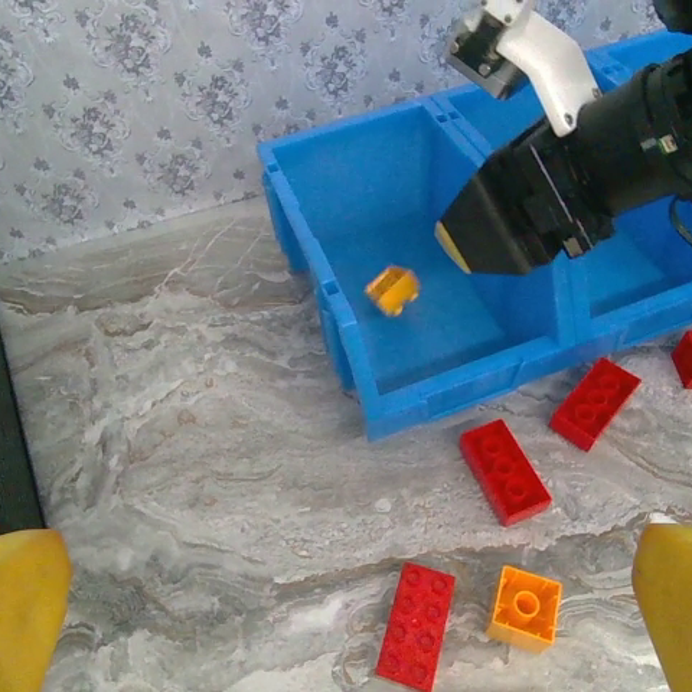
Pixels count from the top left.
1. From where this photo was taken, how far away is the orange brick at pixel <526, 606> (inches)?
It's 12 inches away.
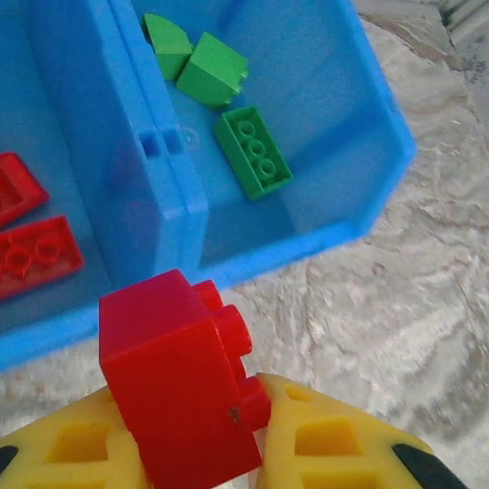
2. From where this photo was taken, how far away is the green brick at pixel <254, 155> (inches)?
It's 12 inches away.
